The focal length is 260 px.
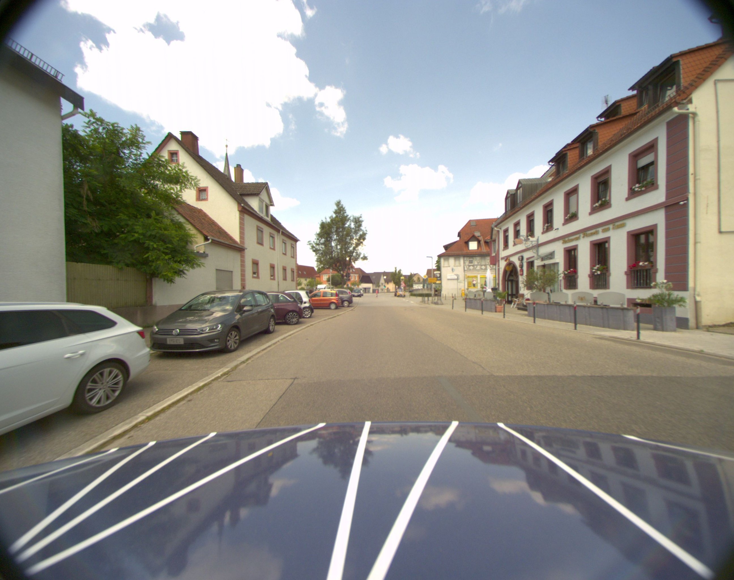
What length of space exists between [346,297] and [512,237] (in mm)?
15414

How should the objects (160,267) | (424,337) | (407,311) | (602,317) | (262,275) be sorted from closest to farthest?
(424,337) → (160,267) → (602,317) → (407,311) → (262,275)

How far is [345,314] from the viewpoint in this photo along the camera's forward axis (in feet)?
57.8

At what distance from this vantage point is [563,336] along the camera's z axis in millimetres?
8533

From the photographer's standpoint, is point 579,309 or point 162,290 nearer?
point 579,309

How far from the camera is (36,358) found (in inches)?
109

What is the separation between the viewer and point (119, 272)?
9.13 meters

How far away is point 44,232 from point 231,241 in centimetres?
973

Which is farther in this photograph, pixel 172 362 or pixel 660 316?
pixel 660 316

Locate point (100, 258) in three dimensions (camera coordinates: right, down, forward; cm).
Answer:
(-953, -121, 917)

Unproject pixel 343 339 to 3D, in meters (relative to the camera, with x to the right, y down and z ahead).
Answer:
(-0.82, 1.56, 8.62)

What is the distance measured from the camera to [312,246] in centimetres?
2472

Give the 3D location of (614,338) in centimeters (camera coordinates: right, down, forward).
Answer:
(781, 146, 819)

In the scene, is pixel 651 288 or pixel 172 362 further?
pixel 651 288

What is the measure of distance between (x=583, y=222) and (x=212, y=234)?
20453mm

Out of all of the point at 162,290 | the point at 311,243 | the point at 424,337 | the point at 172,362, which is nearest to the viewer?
the point at 172,362

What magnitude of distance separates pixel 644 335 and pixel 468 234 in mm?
42533

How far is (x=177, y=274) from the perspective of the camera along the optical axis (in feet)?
33.2

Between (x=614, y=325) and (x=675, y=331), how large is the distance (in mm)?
1459

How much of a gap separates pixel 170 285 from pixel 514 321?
15319mm

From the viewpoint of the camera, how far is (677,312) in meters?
9.10

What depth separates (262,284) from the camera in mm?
20562

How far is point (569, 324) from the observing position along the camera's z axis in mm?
10989
